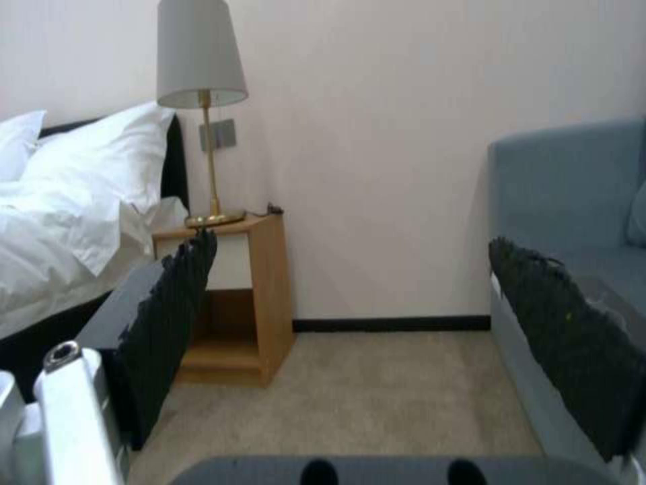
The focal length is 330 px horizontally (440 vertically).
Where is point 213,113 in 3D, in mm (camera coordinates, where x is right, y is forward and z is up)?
(-495, 1474, 440)

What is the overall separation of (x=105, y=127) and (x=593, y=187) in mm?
1835

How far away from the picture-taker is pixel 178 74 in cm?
107.1

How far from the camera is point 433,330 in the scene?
1.376m

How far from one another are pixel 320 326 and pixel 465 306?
0.615 metres

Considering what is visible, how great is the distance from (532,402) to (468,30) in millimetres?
964

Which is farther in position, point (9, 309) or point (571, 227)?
point (571, 227)

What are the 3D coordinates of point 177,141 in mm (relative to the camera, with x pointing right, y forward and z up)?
(-669, 1502, 354)

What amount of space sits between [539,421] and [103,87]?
1960mm

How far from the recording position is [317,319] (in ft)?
4.863

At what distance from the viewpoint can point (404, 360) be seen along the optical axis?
47.96 inches

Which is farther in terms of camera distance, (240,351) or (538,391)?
(240,351)

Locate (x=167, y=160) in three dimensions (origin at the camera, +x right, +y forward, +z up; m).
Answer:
(-0.696, 1.462, 0.279)

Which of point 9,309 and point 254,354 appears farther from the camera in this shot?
point 254,354

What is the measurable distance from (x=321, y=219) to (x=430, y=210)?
0.449 m

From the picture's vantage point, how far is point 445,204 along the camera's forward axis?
1.299 meters

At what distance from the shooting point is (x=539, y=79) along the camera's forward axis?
1.165 m

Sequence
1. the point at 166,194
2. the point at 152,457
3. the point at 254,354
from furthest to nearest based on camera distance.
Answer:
the point at 166,194 > the point at 254,354 > the point at 152,457

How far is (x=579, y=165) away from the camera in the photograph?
1.039 m

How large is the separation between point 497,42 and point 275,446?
1264mm

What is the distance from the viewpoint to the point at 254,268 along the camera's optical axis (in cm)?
111.0

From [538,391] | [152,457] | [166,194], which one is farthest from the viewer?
[166,194]

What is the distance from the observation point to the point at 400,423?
93.4 centimetres
